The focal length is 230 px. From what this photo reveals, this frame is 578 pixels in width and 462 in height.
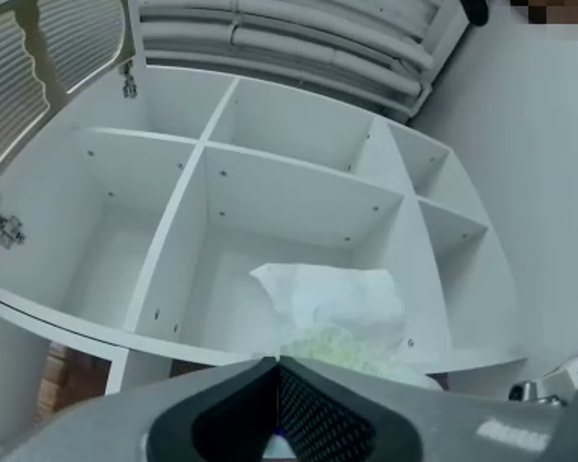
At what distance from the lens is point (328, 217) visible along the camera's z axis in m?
0.501

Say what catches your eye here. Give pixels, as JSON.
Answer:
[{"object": "pack", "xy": [330, 309]}]

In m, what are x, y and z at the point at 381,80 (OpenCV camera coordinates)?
(0.469, -0.768, 1.008)

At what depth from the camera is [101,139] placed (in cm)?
33.8

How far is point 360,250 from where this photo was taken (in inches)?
21.92

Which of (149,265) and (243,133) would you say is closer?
(149,265)

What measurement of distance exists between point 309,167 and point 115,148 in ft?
1.208

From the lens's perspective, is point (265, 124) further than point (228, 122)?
Yes

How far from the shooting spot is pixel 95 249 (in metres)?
0.431

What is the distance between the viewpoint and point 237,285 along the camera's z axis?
490mm

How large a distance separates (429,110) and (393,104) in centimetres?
31.4

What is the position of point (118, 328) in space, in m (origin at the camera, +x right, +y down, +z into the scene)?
(-0.346, 0.194, 0.366)

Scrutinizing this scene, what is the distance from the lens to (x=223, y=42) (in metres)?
0.901

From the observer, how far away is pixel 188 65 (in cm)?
106.5

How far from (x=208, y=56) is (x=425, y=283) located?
4.334 ft

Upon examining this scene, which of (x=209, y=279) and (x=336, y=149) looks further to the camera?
(x=336, y=149)

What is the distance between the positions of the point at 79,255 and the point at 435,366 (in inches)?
27.59

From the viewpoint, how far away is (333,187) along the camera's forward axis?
1.400 feet
